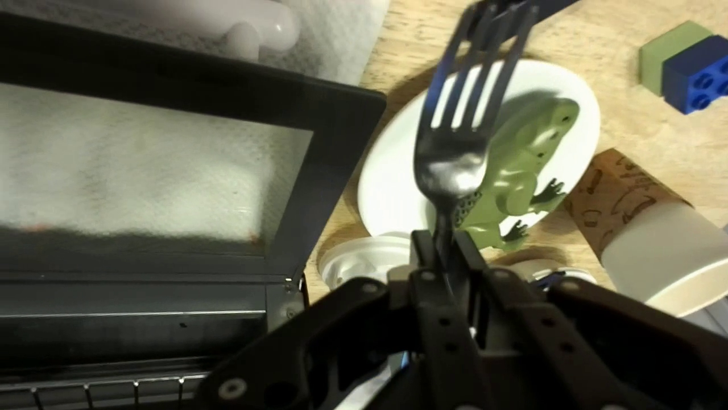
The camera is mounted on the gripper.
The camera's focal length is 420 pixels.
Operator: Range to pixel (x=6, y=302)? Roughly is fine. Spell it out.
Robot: Ten inches.
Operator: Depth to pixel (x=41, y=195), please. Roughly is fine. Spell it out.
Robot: Nine inches.
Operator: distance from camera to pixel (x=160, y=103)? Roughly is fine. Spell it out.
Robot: Six inches.
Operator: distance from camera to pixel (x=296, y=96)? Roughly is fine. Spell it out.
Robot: Seven inches.
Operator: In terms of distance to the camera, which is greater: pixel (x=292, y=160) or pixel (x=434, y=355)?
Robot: Pixel (x=292, y=160).
